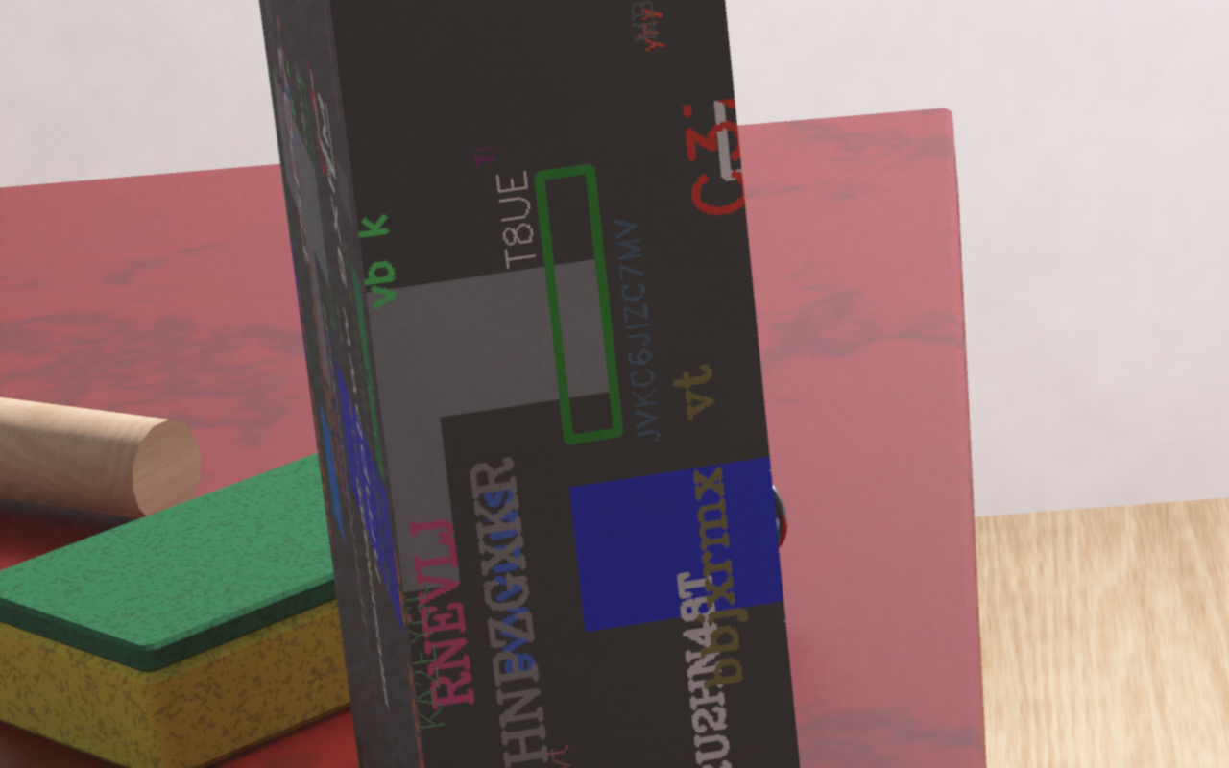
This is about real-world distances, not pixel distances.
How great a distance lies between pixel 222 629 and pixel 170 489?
15.5 cm

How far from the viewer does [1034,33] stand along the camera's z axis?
3218 millimetres

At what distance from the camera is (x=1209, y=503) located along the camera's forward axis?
10.866ft

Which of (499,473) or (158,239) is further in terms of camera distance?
(158,239)

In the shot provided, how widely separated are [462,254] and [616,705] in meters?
0.078

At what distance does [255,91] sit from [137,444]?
2.233 metres

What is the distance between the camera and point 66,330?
4.029 feet

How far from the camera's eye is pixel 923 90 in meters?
3.237

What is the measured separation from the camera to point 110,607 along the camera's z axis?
3.028 ft

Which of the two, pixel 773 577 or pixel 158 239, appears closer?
pixel 773 577

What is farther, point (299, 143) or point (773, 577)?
point (299, 143)

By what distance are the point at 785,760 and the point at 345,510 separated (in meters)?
0.125

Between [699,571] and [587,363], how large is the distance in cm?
3.9

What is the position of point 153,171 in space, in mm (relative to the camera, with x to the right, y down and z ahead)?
(-341, -157, 3291)

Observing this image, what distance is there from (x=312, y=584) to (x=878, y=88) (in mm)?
2341

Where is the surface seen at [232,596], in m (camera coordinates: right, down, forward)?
(-0.079, 0.044, 0.921)

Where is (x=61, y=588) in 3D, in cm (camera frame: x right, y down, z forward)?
(-11.6, 4.3, 93.7)

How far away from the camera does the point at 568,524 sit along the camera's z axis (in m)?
0.691

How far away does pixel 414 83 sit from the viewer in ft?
2.186

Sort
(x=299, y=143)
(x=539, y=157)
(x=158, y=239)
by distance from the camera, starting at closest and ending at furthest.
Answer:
(x=539, y=157) < (x=299, y=143) < (x=158, y=239)

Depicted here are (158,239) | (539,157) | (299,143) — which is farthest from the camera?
(158,239)

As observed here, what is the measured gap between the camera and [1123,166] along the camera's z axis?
324.5 centimetres

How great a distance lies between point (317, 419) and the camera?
0.843 meters
